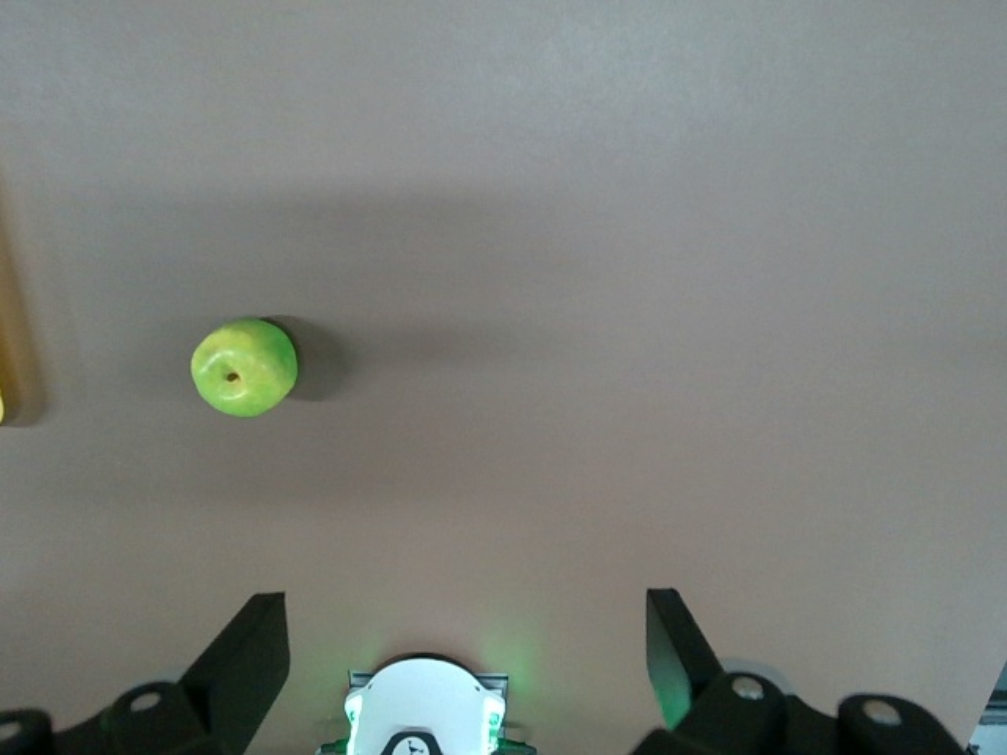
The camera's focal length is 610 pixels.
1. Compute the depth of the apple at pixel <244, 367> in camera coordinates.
49.0 centimetres
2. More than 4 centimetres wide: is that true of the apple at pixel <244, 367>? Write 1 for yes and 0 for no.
1
